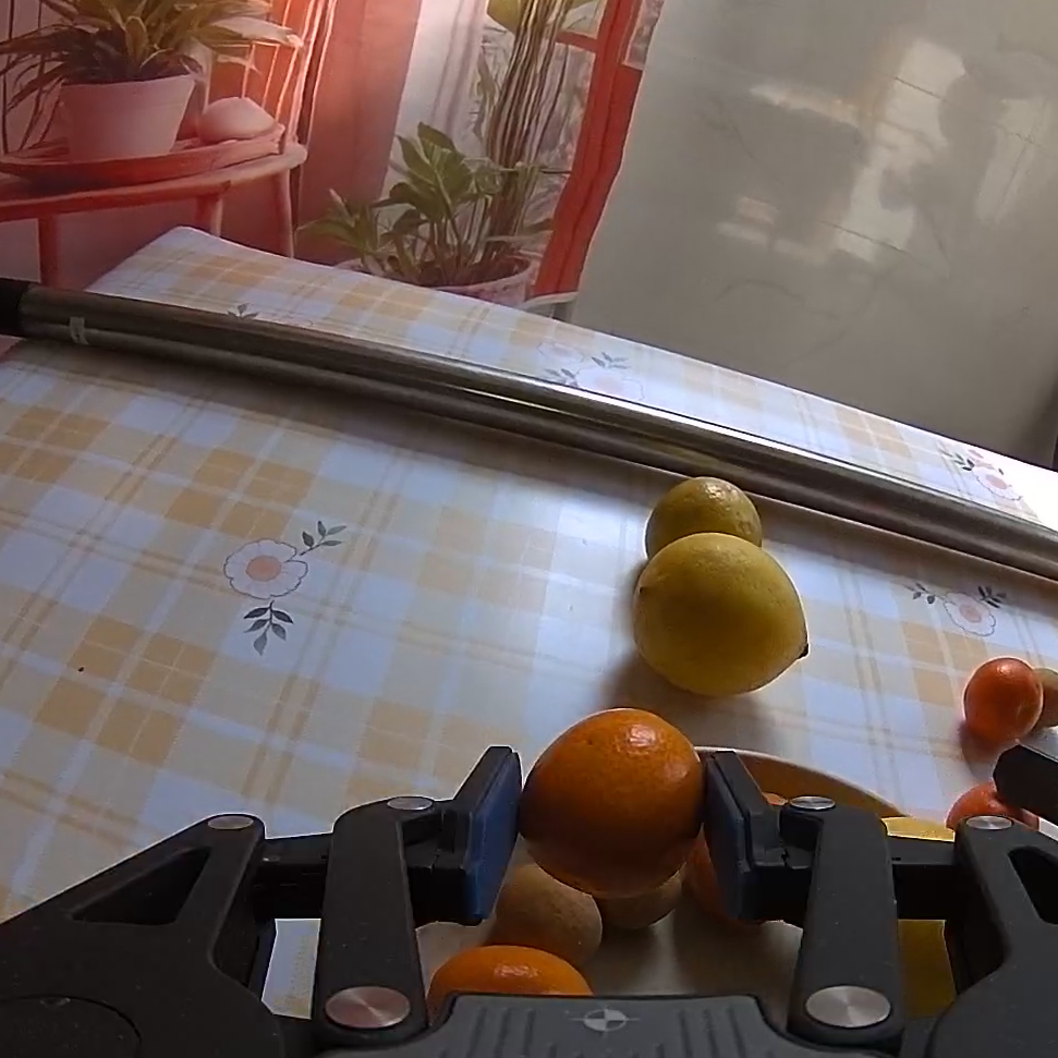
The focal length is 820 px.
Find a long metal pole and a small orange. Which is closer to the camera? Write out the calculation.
Long metal pole: pixel (418, 380), depth: about 36.4 cm
Small orange: pixel (612, 793), depth: about 13.4 cm
Comparison: 13.4 < 36.4
Closer: small orange
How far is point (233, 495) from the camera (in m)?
0.31
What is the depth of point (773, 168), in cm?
126.1
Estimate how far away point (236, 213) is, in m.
0.77
